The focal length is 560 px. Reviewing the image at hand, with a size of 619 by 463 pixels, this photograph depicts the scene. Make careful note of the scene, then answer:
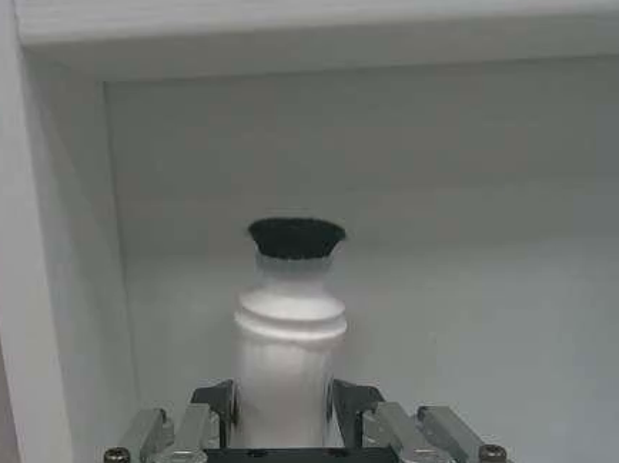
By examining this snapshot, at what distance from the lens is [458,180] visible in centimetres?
26.4

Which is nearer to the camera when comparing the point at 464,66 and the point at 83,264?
the point at 83,264

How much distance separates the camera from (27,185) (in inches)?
5.99

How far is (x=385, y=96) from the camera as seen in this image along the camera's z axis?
255mm

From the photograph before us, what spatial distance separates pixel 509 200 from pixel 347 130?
0.269 ft

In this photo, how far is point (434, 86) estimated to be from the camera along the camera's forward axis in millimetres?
257

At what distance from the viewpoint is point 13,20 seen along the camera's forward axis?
0.487ft

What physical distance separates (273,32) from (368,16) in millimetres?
27

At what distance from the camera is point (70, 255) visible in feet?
0.585

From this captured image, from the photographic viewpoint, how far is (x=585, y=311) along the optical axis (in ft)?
0.919

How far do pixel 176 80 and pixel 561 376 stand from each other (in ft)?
0.761

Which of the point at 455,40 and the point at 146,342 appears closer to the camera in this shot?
the point at 455,40

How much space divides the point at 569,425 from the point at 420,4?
22.8cm

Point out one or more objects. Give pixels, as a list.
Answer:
- bottle (290,344)

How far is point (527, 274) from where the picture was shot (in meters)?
0.274

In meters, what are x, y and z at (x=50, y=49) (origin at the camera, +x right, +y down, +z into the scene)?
(-0.075, -0.053, 0.160)

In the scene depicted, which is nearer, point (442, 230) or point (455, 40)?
point (455, 40)

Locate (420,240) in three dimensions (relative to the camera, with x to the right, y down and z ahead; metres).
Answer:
(0.050, 0.004, 0.266)
